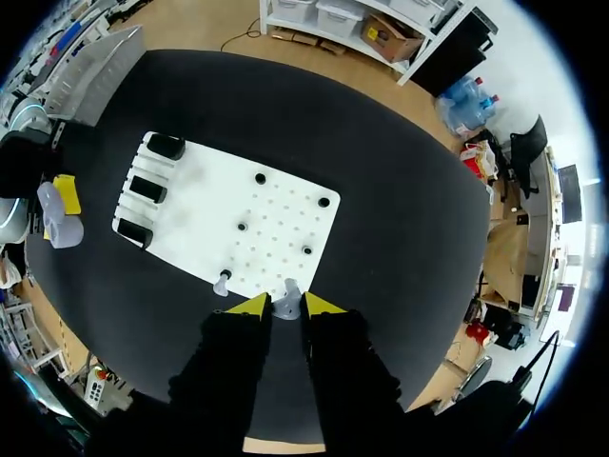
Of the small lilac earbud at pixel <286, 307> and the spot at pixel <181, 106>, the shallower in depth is the small lilac earbud at pixel <286, 307>.
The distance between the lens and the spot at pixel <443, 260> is 26 cm.
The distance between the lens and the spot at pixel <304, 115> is 25 cm.
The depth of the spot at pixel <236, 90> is 24 cm.
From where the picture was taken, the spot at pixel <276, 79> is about 25 cm away.
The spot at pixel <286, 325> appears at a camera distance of 24 cm.
